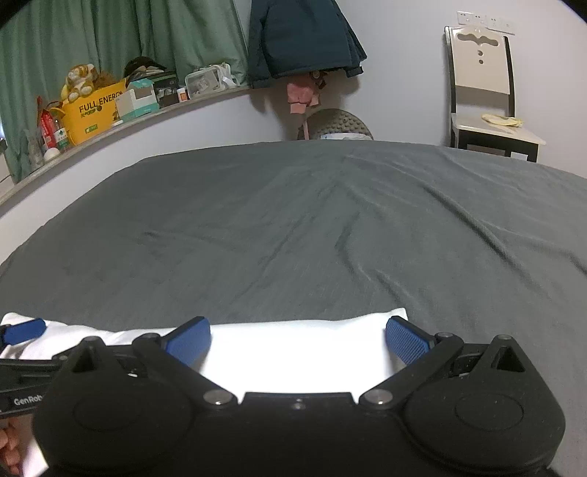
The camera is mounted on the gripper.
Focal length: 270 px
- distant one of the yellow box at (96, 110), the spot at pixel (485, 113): spot at pixel (485, 113)
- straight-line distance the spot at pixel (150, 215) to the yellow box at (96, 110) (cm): 102.1
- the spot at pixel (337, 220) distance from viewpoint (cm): 28.2
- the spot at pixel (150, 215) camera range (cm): 38.9
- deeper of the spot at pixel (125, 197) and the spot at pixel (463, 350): spot at pixel (125, 197)
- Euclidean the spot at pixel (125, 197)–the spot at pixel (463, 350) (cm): 62.1
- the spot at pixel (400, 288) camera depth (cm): 19.5
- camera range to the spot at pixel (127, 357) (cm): 7.3
